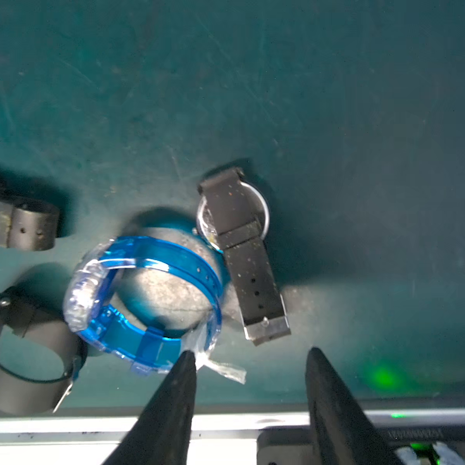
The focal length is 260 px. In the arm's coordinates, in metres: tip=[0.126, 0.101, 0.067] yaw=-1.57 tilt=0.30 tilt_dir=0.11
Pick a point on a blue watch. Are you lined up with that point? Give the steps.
Blue watch: at (94, 318)
Where the gripper would land: (256, 316)
Offset right in the image: about -0.082 m
Offset up in the image: about 0.000 m
Image right, in the arm's axes = (cos(yaw), sin(yaw)) = (cos(-1.57), sin(-1.57)) = (0.001, -1.000)
Image up, in the arm's axes = (-sin(yaw), cos(yaw)) = (1.000, 0.001)
Move = offset right * image right + offset up * image up = -0.082 * (0.001, -1.000) + 0.000 * (1.000, 0.001) = (0.000, 0.082) m
Target = tip + move = (0.126, 0.101) + (0.000, 0.082) = (0.126, 0.183) m
Distance to move = sqrt(0.000^2 + 0.082^2) = 0.082 m
Lined up (within 0.02 m)? 0.082 >= 0.02, so no
